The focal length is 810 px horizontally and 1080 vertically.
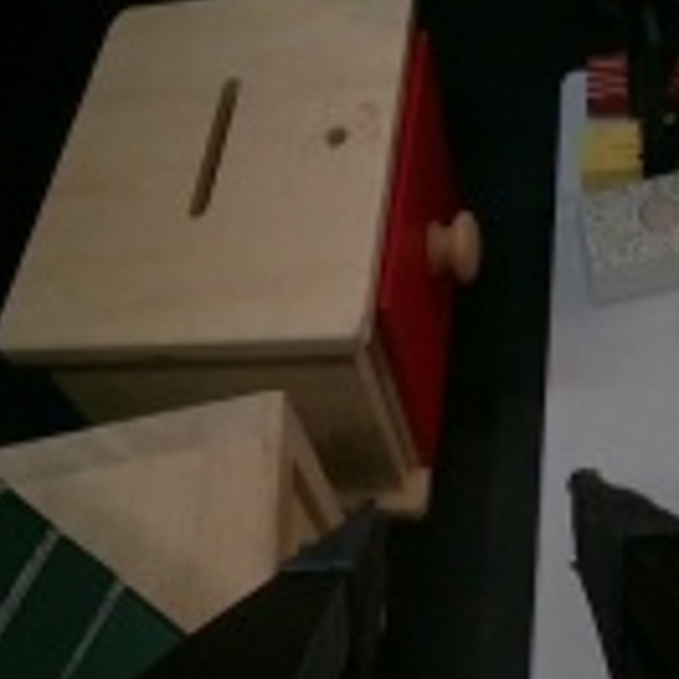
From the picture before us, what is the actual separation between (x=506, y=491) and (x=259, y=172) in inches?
5.56

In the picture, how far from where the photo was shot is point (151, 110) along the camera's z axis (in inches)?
13.86

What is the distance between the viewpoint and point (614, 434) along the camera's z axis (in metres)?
0.332

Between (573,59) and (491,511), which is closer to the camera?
(491,511)

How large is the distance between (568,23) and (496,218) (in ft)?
0.359

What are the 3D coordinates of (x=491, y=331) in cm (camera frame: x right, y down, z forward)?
(7.2, -0.3, 37.6)

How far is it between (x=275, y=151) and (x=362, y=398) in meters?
0.080

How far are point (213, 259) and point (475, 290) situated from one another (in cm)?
14.0

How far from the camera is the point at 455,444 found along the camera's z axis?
0.357m

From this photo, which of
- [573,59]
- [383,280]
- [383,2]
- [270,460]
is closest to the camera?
[270,460]

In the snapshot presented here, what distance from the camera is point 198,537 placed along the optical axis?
0.751 ft

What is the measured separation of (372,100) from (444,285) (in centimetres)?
7.9

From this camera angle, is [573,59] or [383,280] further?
[573,59]

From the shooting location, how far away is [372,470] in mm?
338

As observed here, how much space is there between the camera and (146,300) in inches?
12.00

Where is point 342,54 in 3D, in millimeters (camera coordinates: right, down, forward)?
(2, -86, 333)

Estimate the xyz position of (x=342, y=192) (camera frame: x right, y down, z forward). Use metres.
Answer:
(0.002, -0.040, 0.298)

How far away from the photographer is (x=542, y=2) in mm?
460

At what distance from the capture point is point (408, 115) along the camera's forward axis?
1.049 feet

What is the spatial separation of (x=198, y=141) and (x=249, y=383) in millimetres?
82

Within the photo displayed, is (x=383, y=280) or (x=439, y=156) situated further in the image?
(x=439, y=156)

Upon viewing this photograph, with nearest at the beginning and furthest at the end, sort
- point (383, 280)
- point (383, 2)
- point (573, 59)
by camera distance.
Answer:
point (383, 280), point (383, 2), point (573, 59)

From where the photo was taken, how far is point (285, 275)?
28.9cm
